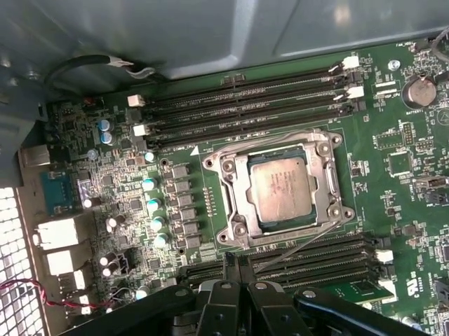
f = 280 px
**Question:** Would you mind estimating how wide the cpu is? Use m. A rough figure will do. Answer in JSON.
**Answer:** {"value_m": 0.04}

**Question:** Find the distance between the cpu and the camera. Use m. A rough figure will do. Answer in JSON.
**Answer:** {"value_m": 0.20}

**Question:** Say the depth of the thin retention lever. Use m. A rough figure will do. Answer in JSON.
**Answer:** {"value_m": 0.21}

